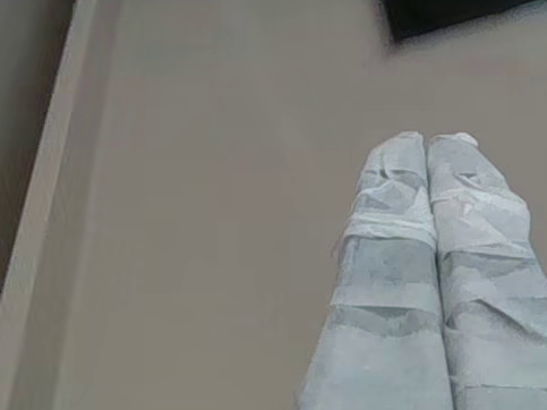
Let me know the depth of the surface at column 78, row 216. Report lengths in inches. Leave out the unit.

15.2

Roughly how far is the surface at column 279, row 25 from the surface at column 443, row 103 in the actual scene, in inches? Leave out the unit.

5.3

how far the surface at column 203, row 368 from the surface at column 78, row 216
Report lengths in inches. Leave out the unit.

4.7

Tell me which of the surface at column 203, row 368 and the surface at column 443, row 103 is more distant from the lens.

surface at column 443, row 103

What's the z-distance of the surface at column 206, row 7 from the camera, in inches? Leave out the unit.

19.3

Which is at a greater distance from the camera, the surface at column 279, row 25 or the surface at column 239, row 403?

surface at column 279, row 25

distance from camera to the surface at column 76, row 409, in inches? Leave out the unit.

12.5

